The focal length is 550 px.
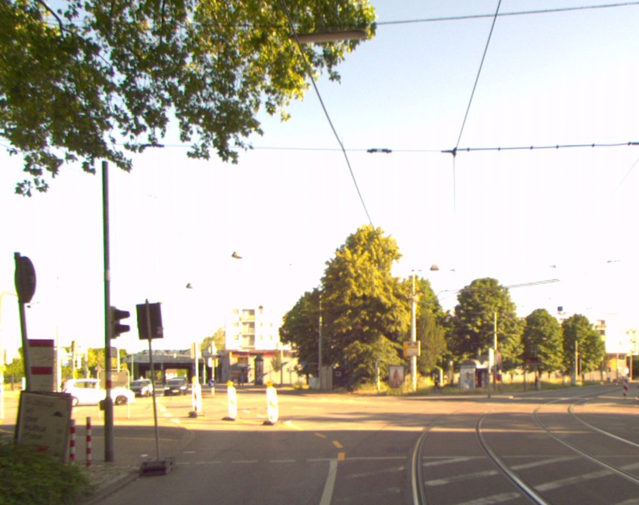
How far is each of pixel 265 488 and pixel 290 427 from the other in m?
9.57

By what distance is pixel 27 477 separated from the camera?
648cm

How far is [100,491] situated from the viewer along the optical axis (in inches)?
322

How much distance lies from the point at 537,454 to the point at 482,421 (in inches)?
316

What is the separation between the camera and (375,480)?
25.7 feet

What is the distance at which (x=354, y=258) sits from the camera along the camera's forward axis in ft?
159

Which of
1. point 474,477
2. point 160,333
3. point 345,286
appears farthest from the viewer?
point 345,286

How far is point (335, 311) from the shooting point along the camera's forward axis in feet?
177

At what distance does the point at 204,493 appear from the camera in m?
7.95

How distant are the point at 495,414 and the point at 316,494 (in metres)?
15.6

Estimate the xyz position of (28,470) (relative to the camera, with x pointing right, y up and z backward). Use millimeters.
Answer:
(-3432, -2588, -6602)

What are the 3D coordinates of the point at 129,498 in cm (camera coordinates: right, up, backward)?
(-281, -359, -794)

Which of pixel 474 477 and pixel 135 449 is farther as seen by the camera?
pixel 135 449

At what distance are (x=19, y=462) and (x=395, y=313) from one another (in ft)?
143

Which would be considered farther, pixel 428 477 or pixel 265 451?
pixel 265 451

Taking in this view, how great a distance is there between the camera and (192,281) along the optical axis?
35862mm

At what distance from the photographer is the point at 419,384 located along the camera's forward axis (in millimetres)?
44787

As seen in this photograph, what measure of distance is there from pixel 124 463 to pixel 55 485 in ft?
14.6

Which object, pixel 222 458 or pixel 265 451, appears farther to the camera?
pixel 265 451

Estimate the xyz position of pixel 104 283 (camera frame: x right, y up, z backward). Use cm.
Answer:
(-391, -65, -1091)

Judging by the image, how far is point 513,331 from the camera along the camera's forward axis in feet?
215

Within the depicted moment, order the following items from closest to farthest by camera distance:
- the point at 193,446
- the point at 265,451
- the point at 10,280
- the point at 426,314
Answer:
the point at 10,280, the point at 265,451, the point at 193,446, the point at 426,314

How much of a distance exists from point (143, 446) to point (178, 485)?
5217 millimetres
